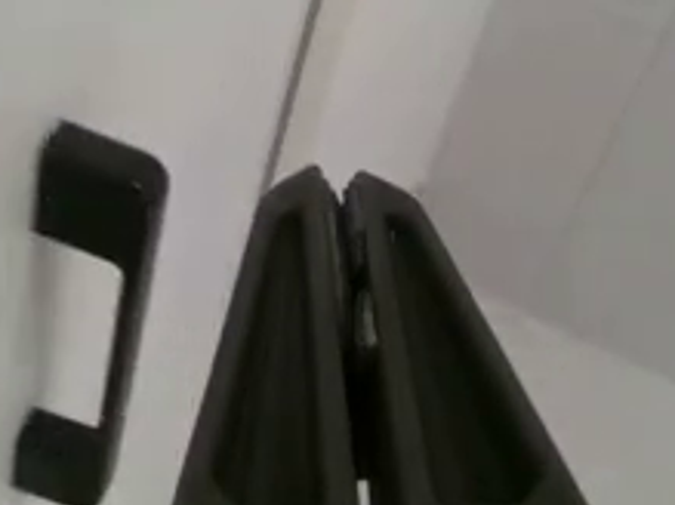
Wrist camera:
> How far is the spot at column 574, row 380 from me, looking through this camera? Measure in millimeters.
1175 millimeters
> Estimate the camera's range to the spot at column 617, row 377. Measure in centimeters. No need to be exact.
119 centimeters
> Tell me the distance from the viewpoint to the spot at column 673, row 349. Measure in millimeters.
1255 millimeters
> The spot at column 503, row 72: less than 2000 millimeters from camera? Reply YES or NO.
YES
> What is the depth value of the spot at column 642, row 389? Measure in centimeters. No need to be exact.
119 centimeters
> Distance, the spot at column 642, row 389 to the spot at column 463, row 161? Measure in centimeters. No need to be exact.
34 centimeters
